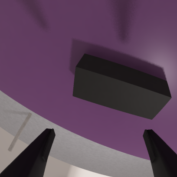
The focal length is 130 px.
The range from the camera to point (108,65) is 5.8 inches.
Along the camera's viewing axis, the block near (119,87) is 5.4 inches out.
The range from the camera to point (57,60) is 7.0 inches.
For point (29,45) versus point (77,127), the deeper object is point (77,127).
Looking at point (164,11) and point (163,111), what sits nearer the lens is point (164,11).
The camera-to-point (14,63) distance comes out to 8.2 inches.
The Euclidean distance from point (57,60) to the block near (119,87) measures 3.9 inches.
